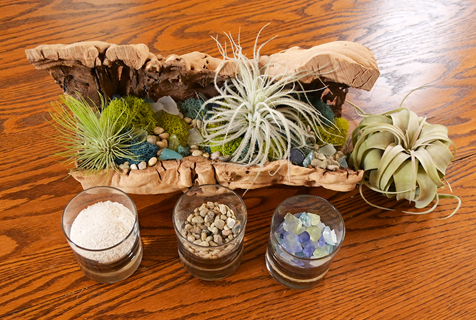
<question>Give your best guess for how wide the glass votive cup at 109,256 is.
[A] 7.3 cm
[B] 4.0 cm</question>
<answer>A</answer>
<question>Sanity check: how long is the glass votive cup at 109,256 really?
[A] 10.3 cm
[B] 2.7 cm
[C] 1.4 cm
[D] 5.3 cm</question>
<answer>A</answer>
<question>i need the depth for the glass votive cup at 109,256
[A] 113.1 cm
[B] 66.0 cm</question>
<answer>B</answer>
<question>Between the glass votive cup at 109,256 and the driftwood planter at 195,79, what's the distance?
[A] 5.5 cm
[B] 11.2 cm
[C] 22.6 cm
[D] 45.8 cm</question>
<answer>C</answer>
